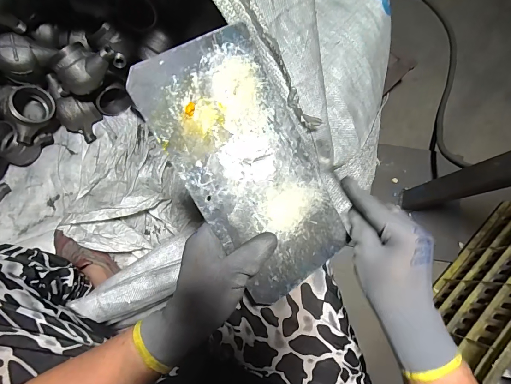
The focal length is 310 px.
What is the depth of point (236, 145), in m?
0.28
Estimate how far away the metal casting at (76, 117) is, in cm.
70.1
